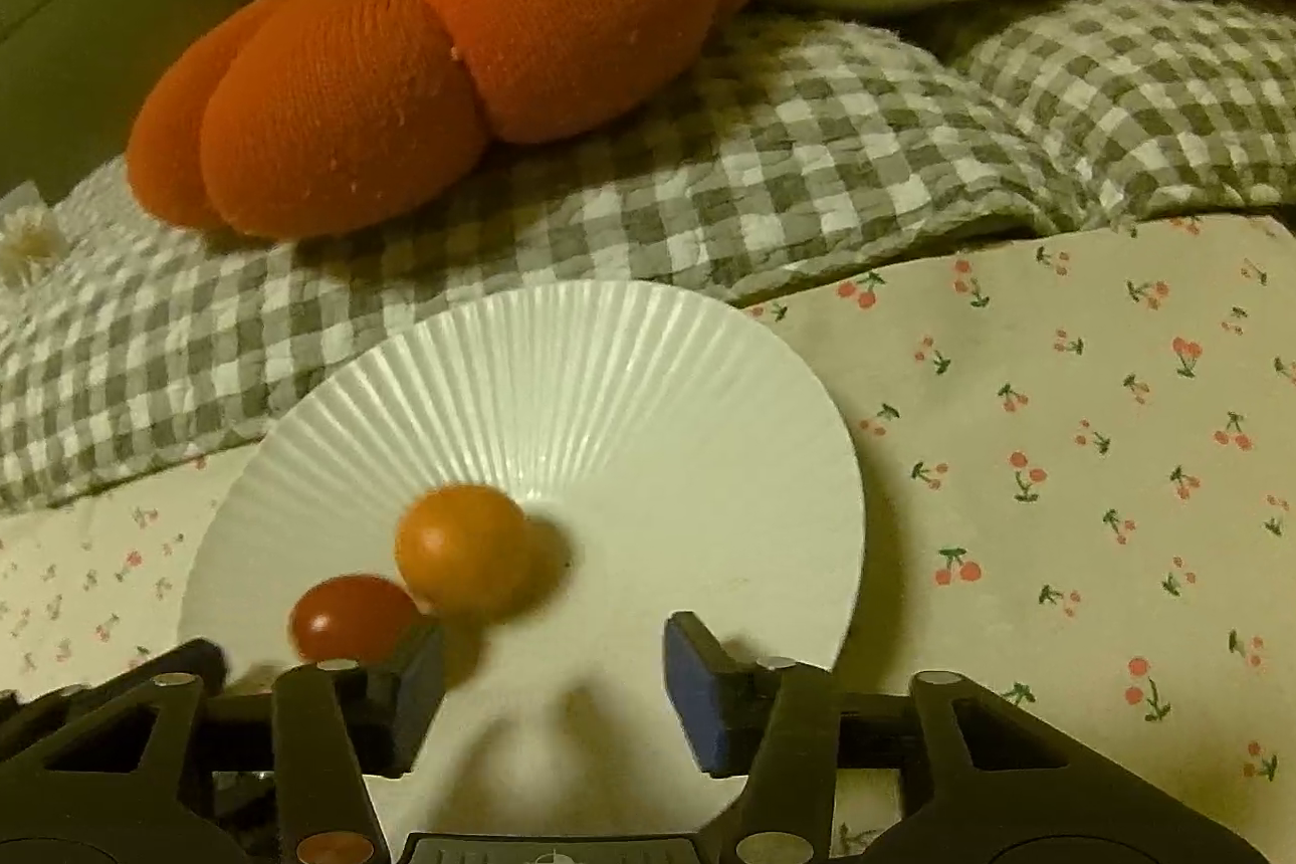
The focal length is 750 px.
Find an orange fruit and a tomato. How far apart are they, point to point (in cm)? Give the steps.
Orange fruit: pixel (463, 548), depth: about 20.7 cm
Tomato: pixel (357, 616), depth: about 19.7 cm
Offset in the image plane: about 3.4 cm
Depth offset = 20.7 - 19.7 = 1.0 cm
Distance = sqrt(offset in the image plane^2 + depth offset^2) = sqrt(3.4^2 + 1.0^2) = 3.5 cm
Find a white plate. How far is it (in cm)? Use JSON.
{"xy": [692, 466], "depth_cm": 22.1}
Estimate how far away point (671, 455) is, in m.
0.228
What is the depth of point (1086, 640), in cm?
15.9
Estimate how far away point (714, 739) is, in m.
0.098
